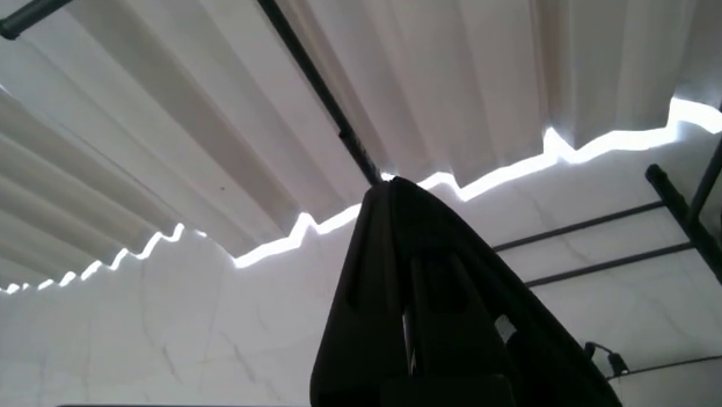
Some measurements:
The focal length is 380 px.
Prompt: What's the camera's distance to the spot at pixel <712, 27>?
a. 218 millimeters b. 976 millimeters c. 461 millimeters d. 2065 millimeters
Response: b

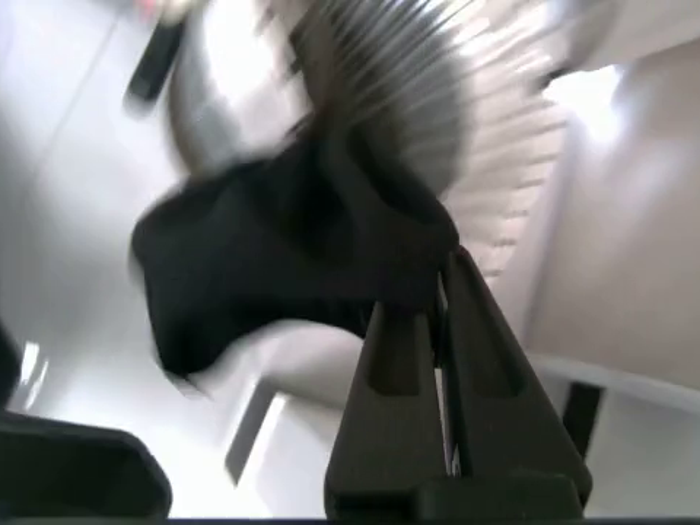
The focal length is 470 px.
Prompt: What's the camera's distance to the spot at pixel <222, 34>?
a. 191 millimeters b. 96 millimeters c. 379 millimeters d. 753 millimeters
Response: c

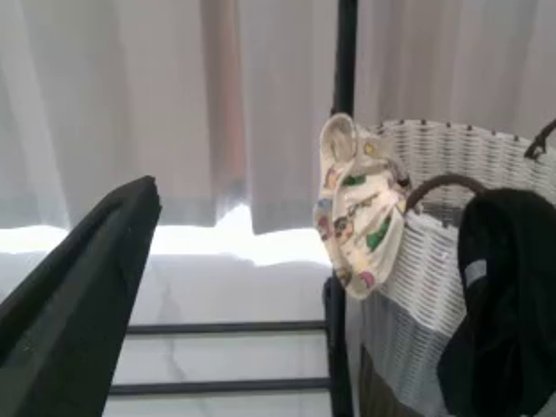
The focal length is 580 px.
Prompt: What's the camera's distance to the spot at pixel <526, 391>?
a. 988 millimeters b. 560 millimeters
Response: b

